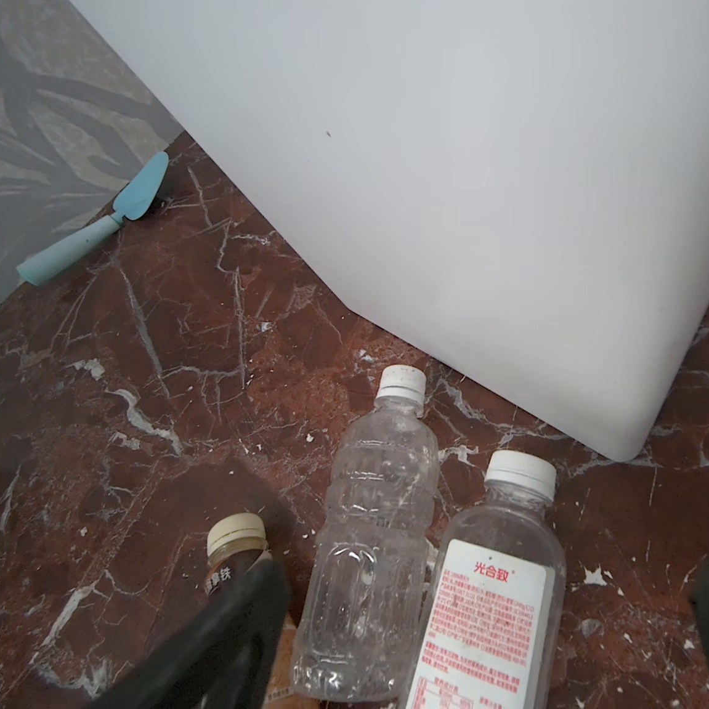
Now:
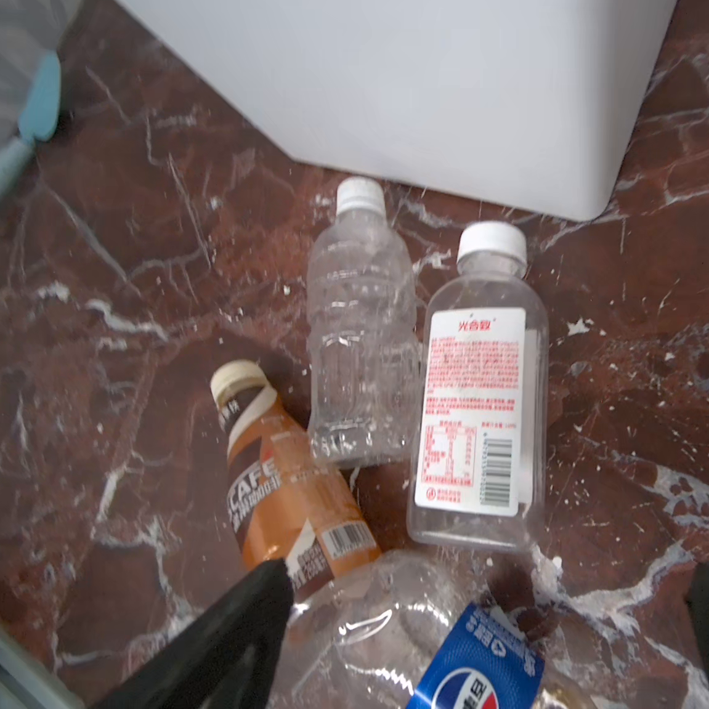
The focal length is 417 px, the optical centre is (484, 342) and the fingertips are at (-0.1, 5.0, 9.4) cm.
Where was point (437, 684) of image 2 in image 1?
out of view
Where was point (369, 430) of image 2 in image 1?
[358, 669]
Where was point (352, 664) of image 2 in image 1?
out of view
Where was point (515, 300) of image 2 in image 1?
[538, 555]
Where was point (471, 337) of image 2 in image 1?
[486, 585]
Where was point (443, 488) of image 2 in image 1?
out of view
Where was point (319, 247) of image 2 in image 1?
[352, 436]
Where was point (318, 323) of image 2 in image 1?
[334, 520]
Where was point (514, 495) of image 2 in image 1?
out of view
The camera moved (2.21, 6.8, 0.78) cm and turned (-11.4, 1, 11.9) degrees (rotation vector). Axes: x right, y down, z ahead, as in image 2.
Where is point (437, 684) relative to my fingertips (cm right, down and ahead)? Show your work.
In image 1: out of view, so can't triangulate
Depth by eye ~ 16.6 cm
Right of the camera ~ -1.9 cm
Down from the camera ~ 12.8 cm
From the fingertips = (right, down, depth) - fingertips = (-1.9, 12.8, 16.6) - (-0.1, 5.0, 9.4) = (-1.8, 7.8, 7.2) cm
If I closed now, would that point be between the fingertips? no
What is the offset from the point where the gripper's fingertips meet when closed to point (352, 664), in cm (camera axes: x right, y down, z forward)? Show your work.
In image 1: out of view, so can't triangulate
Depth by eye ~ 17.8 cm
Right of the camera ~ -5.6 cm
Down from the camera ~ 12.9 cm
From the fingertips = (right, down, depth) - fingertips = (-5.6, 12.9, 17.8) - (-0.1, 5.0, 9.4) = (-5.5, 7.9, 8.4) cm
If I closed now, would that point be between the fingertips? no
